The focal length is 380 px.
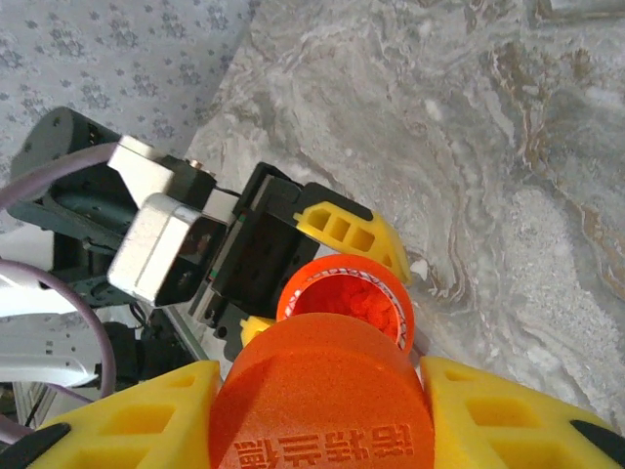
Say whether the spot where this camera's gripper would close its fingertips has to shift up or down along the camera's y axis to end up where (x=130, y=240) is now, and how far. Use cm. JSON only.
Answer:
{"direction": "up", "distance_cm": 3.3}

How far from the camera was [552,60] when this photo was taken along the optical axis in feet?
1.185

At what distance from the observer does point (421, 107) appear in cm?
43.8

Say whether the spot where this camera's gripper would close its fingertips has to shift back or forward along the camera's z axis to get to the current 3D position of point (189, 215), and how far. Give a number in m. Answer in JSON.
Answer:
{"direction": "forward", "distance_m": 0.055}

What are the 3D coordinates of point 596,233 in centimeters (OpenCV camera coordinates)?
(23.3, -0.2, 31.2)

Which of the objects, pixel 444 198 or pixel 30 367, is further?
pixel 30 367

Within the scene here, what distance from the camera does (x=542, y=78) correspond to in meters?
0.363

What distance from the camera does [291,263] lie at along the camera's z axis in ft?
0.790

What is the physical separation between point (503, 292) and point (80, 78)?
0.699m

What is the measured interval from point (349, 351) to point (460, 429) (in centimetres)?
2.4

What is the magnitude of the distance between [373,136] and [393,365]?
42.4 centimetres

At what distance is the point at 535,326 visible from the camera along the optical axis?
0.325 m

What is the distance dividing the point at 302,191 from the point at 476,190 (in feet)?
0.817

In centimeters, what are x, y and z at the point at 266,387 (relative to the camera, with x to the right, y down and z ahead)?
(-1.0, 3.2, 7.9)

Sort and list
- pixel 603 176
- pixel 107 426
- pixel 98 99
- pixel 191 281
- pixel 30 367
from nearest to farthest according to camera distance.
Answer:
pixel 107 426
pixel 191 281
pixel 603 176
pixel 30 367
pixel 98 99

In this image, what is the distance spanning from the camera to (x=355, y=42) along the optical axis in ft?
1.714

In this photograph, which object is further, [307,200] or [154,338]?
[154,338]

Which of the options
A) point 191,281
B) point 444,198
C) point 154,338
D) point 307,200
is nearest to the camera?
point 191,281

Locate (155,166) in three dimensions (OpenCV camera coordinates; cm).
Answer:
(-6.6, -2.9, 16.0)

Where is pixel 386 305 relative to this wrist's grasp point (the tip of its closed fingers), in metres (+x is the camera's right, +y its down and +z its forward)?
(0.027, -0.008, 0.053)

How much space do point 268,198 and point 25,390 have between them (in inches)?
44.85

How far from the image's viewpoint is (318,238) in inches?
7.60

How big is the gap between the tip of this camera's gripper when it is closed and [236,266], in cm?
12.1

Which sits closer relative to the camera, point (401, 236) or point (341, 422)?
point (341, 422)

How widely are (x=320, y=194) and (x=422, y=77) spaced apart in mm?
323

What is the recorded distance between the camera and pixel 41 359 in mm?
436

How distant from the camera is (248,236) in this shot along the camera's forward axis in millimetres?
206
